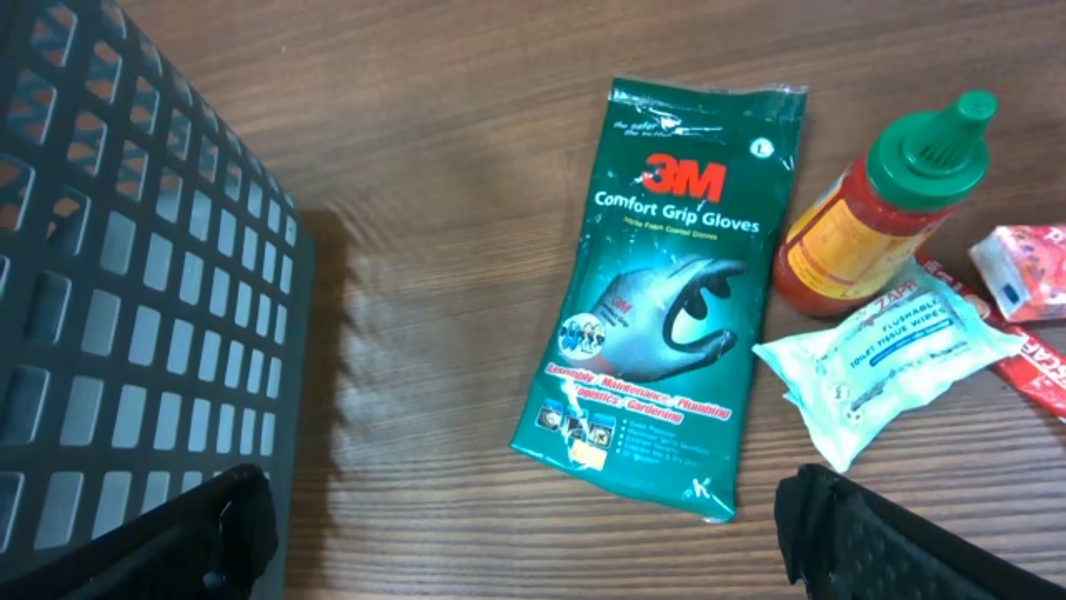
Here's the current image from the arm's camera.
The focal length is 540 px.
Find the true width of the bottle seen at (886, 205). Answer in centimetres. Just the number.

4.5

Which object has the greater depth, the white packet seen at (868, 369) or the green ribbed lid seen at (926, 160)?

white packet

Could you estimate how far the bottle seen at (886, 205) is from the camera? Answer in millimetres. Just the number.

231

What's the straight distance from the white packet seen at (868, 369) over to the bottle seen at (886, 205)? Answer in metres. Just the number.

0.114

